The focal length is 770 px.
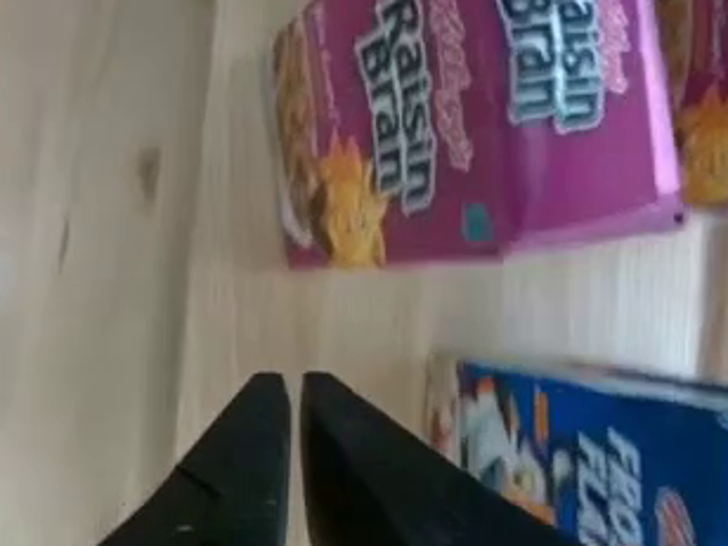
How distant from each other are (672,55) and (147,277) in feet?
0.633

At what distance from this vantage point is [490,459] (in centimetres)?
23.3

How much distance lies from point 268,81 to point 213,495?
0.668 ft

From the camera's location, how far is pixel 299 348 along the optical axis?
0.842 ft

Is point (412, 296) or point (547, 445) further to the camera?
point (412, 296)

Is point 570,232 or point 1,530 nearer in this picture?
point 570,232

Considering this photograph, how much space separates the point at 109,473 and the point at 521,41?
0.698ft

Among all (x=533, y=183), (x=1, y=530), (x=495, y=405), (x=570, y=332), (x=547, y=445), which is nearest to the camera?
(x=533, y=183)

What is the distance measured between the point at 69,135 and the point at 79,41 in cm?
3.5

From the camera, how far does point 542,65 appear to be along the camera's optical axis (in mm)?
145

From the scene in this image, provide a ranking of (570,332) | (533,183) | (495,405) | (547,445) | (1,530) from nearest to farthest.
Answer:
1. (533,183)
2. (547,445)
3. (495,405)
4. (1,530)
5. (570,332)

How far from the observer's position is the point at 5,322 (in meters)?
0.260

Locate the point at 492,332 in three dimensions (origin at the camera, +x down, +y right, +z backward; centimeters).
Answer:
(2.1, 4.4, -28.5)

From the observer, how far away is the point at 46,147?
0.874ft

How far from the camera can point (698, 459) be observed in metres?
0.171

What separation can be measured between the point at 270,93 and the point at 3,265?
0.373ft

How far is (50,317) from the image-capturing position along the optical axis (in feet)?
0.874

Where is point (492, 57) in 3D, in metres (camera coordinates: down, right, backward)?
(-0.039, 0.023, -0.146)

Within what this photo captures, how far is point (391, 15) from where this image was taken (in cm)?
17.6

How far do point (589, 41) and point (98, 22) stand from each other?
195 mm

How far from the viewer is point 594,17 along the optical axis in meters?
0.146

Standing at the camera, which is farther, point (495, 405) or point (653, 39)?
point (495, 405)

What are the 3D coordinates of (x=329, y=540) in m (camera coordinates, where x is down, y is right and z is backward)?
(0.029, -0.004, -0.085)
